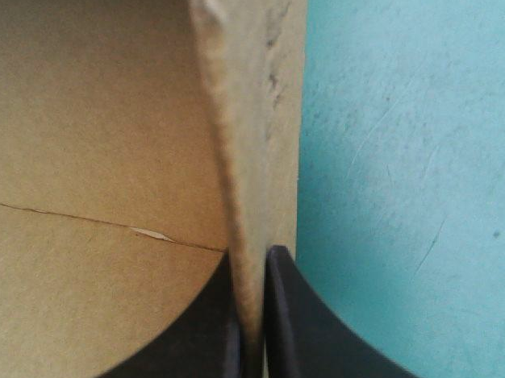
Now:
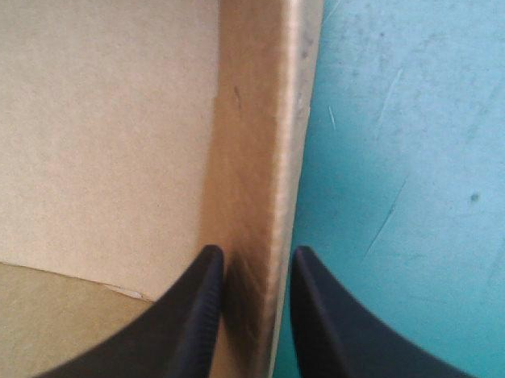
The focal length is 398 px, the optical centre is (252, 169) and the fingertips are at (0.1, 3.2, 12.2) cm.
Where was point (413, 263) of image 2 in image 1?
[452, 282]
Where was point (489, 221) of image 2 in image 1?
out of view
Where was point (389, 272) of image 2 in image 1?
[434, 288]
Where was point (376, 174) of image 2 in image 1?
[422, 214]
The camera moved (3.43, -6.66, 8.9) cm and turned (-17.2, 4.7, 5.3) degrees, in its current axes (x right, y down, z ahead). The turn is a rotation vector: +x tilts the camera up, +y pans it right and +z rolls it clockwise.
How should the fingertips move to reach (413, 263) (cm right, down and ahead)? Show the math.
Same point in image 1: (452, 282)
Lens distortion: small
With the camera's turn undone = (452, 282) rotated by (17.2, -4.7, -5.3) degrees = (411, 142)
Shift in y = 142 - 263 = -121 px
Pixels from centre = 142 - 169 = -27 px
Depth = (focal length * move down - pixels from centre * move ahead) / shift = (398 * (-6.66) - (-27) * 8.9) / (-121) = (-2650.68 - (-240.3)) / (-121) = -2410.38 / (-121) = 19.9 cm
Right of the camera = (x - centre x) * depth / focal length = (413 - 252) * 19.9 / 398 = 8.0 cm
Down from the camera = (y - centre y) * depth / focal length = (263 - 169) * 19.9 / 398 = 4.7 cm
Offset = (right, down, depth) - fingertips = (8.0, 4.7, 19.9) - (0.1, 3.2, 12.2) = (7.9, 1.5, 7.7) cm
Between the fingers? no
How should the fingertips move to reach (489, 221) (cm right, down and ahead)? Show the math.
Same point in image 1: out of view, so can't triangulate
Depth ~ 18.9 cm
Right of the camera ~ 11.1 cm
Down from the camera ~ 2.4 cm
Offset = (right, down, depth) - fingertips = (11.1, 2.4, 18.9) - (0.1, 3.2, 12.2) = (11.0, -0.8, 6.7) cm
Between the fingers? no
